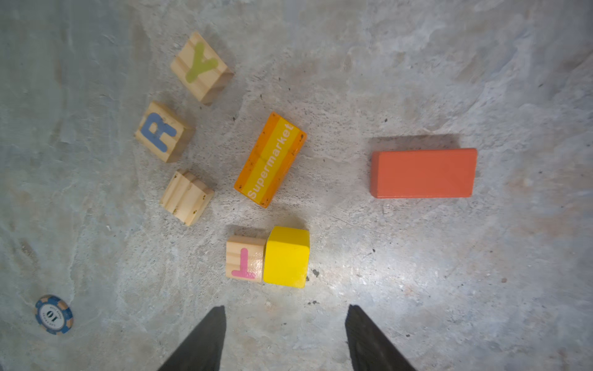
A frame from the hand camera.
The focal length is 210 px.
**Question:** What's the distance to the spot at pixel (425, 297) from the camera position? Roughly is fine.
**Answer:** About 17 cm

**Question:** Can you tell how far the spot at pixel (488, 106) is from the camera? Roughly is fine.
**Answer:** About 14 cm

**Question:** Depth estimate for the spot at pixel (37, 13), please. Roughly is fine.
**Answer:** About 16 cm

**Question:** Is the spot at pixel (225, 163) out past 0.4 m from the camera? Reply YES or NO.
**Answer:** NO

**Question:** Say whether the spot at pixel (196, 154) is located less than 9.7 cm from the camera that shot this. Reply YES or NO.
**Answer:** NO

